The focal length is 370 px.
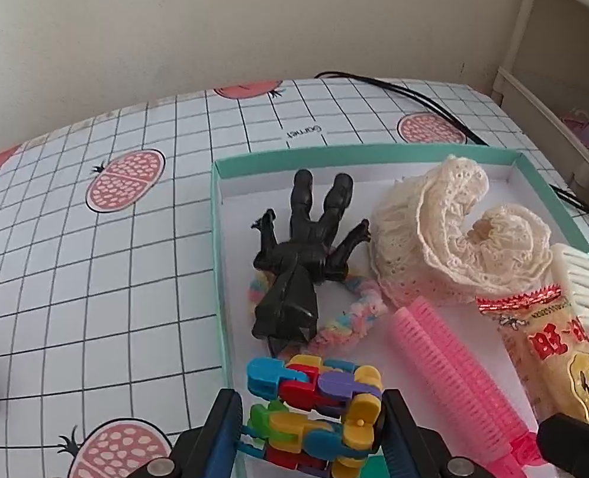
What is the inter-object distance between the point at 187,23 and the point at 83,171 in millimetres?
208

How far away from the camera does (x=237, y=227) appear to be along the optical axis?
0.216 metres

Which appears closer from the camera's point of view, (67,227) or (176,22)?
(67,227)

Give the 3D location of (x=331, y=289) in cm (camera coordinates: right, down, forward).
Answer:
(1.7, 2.4, 17.0)

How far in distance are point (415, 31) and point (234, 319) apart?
42.0 cm

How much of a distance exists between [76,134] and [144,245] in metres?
0.193

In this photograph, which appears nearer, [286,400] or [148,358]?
[286,400]

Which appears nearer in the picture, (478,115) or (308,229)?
(308,229)

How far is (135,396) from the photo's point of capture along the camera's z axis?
0.154 meters

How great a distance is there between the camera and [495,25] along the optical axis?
14.95 inches

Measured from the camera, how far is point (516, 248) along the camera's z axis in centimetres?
15.7

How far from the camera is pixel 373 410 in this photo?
0.088 metres

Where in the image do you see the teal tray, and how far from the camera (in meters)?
(562, 217), 0.205 meters

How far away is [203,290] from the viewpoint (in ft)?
0.636

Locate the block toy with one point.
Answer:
(314, 412)

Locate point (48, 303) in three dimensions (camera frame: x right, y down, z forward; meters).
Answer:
(-0.155, 0.033, 0.188)

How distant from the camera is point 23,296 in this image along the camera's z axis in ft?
0.628

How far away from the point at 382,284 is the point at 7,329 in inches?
9.05

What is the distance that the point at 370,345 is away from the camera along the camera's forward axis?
0.543ft
